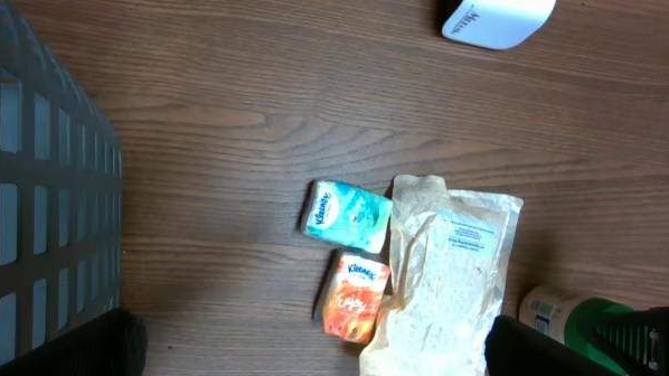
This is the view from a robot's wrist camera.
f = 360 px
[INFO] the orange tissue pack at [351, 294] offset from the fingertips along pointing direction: 19.0 cm
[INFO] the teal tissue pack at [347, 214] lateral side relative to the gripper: Right
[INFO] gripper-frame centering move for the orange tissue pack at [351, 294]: Right by 3.5 cm; down by 14.9 cm
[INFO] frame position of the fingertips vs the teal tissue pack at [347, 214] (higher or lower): Lower
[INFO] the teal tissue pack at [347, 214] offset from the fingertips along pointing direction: 21.9 cm
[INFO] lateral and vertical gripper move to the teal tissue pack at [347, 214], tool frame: Right by 3.1 cm; down by 8.1 cm
